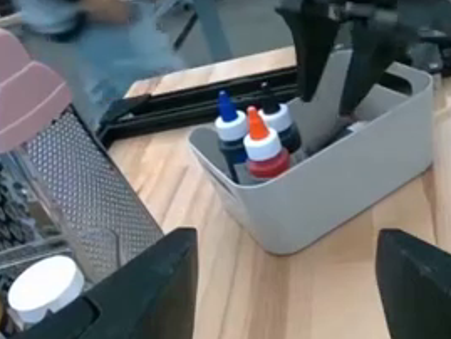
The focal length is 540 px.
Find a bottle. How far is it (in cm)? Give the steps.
Pixel: (267, 156)
Endpoints: (261, 116), (271, 177)
Size in pixels = sqrt((271 - 261)^2 + (177 - 116)^2) = 62 px
Actual size ≈ 4.8 cm
Distance = focal length * actual size / size in pixels = 540 * 4.8 / 62 = 41.8 cm
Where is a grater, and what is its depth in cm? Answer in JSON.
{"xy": [41, 188], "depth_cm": 37.4}
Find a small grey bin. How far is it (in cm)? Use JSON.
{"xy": [290, 208], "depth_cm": 41.2}
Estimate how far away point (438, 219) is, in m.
0.43
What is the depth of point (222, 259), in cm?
46.9
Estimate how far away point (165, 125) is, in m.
0.71
